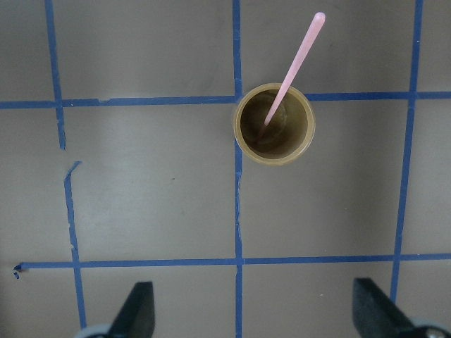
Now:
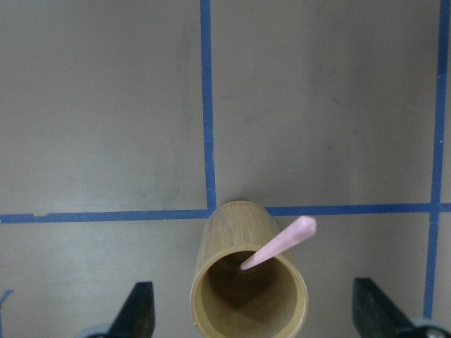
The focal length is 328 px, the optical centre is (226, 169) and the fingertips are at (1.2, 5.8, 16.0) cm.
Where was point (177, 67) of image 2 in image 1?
out of view
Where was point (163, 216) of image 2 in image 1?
[200, 101]
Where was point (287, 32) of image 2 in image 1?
out of view
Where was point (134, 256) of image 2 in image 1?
[178, 133]
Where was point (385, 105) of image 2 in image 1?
[375, 11]
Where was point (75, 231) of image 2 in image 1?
[130, 112]
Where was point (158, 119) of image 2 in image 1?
[197, 21]
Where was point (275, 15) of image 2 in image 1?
out of view
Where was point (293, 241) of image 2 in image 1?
[309, 42]
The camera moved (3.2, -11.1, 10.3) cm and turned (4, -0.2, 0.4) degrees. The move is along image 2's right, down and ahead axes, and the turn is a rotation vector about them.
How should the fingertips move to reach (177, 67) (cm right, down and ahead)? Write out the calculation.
In image 1: out of view, so can't triangulate
Depth ≈ 32.5 cm
Right of the camera = (x - centre x) × depth / focal length = (177 - 226) × 32.5 / 328 = -4.9 cm
Down from the camera = (y - centre y) × depth / focal length = (67 - 169) × 32.5 / 328 = -10.1 cm
Offset = (right, down, depth) - fingertips = (-4.9, -10.1, 32.5) - (1.2, 5.8, 16.0) = (-6.1, -15.9, 16.5) cm
Between the fingers? no
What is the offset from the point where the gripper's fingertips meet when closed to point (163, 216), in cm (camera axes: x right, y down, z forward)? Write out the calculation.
In image 1: (200, 101)
Lens distortion: small
Corrected for the turn = (200, 101) rotated by (-4, 0.2, -0.4) degrees = (201, 125)
Shift in y = 125 - 216 = -91 px
Pixels from centre = 125 - 169 = -44 px
Depth = (focal length × move down - pixels from centre × move ahead) / shift = (328 × (-11.1) - (-44) × 10.3) / (-91) = (-3640.8 - (-453.2)) / (-91) = -3187.6 / (-91) = 35.0 cm
Right of the camera = (x - centre x) × depth / focal length = (163 - 226) × 35.0 / 328 = -6.7 cm
Down from the camera = (y - centre y) × depth / focal length = (216 - 169) × 35.0 / 328 = 5.0 cm
Offset = (right, down, depth) - fingertips = (-6.7, 5.0, 35.0) - (1.2, 5.8, 16.0) = (-7.9, -0.8, 19.0) cm
Between the fingers? no
